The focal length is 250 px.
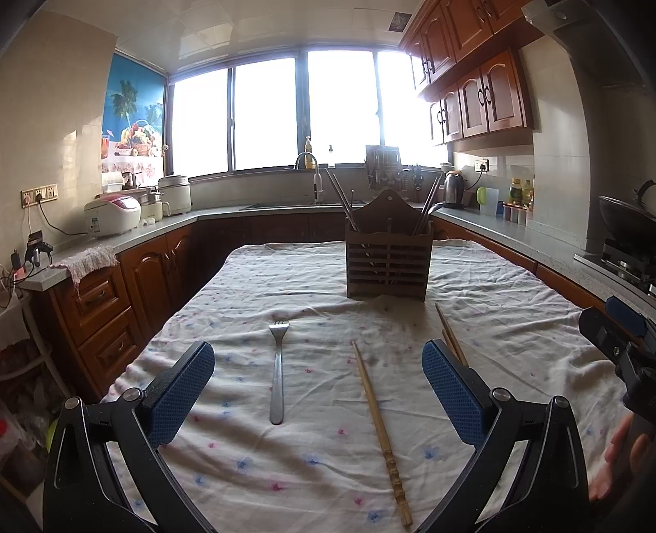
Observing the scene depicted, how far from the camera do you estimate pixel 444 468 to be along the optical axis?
13.3 centimetres

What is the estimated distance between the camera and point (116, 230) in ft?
3.269

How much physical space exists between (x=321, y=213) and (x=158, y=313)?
1028 millimetres

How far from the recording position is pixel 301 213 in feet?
4.654

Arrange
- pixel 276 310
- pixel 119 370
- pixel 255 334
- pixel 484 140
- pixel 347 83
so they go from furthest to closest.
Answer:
pixel 347 83 > pixel 484 140 > pixel 119 370 > pixel 276 310 > pixel 255 334

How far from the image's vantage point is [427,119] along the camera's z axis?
1.686m

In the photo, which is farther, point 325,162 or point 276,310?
point 325,162

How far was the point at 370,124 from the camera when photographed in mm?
1878

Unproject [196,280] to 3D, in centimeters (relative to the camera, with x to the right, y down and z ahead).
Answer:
(-74.7, 7.2, 146.9)

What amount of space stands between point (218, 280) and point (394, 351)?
0.404 metres

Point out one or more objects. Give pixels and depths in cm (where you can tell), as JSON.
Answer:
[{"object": "wok", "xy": [627, 224]}, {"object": "slatted wooden utensil holder", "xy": [388, 263], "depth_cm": 40.8}, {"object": "cloth-covered table", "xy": [513, 328], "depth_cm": 29.3}, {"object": "rice cooker", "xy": [113, 215], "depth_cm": 95.5}, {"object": "metal fork", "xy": [278, 377], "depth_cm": 25.6}, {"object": "kettle", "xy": [453, 189], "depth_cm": 136.1}]

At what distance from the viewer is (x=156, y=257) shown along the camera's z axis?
1065 millimetres

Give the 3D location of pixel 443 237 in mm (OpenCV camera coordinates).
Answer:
(663, -164, 1191)

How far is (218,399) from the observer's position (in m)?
0.219

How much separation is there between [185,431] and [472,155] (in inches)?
87.01

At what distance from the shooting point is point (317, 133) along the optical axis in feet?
6.325

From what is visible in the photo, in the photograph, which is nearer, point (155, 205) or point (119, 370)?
point (119, 370)

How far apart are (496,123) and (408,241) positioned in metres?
1.127
